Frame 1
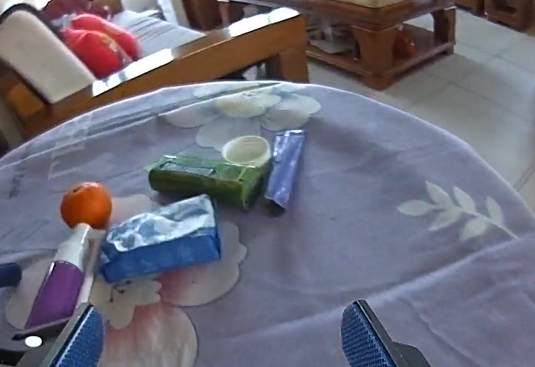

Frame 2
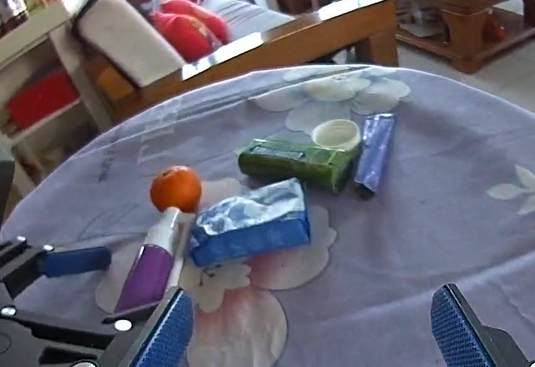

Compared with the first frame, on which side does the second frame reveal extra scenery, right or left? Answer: left
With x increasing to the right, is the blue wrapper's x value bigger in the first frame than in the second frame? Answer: no
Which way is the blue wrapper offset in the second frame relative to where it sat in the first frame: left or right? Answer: right
